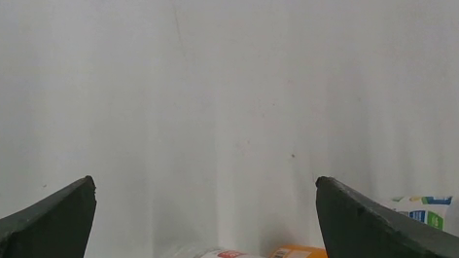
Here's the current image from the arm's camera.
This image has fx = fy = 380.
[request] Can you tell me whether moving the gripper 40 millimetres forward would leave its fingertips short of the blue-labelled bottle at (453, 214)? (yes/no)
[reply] yes
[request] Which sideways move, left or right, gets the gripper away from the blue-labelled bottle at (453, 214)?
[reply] left
